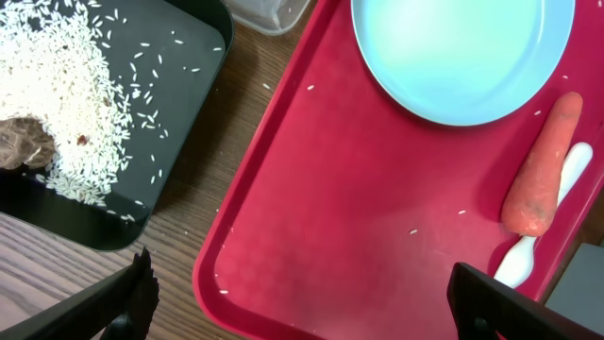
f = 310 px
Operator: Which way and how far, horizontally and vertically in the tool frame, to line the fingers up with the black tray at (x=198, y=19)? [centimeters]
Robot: Aligning the claw with the black tray at (x=198, y=19) in the gripper's frame takes 7.8 cm left and 7.4 cm up.
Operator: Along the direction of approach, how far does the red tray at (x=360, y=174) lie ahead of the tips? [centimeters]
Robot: 16.3 cm more.
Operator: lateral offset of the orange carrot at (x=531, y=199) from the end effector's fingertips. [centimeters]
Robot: Approximately 19.1 cm right.
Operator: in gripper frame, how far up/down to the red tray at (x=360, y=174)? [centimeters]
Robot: In the gripper frame, the vertical correction needed to align with the red tray at (x=360, y=174) is 4.5 cm down.
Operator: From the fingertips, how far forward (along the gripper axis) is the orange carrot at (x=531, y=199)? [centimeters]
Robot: Roughly 14.5 cm ahead of the tips.
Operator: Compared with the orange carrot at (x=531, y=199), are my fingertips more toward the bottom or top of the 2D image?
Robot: The fingertips are nearer the bottom of the 2D image than the orange carrot at (x=531, y=199).
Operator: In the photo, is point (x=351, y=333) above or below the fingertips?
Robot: In the photo, point (x=351, y=333) is below the fingertips.
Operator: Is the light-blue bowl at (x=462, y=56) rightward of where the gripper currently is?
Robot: Yep.
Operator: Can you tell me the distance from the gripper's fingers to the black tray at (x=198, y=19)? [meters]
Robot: That's about 0.214 m.
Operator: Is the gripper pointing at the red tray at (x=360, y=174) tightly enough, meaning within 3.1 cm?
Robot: Nope.
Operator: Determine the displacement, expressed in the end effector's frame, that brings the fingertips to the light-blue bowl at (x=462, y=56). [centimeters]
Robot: It's 13.7 cm right, 4.6 cm up and 20.5 cm forward in the gripper's frame.
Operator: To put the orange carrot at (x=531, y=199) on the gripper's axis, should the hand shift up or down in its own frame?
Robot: To aim directly at the orange carrot at (x=531, y=199), the end effector must shift, in its own frame, down.
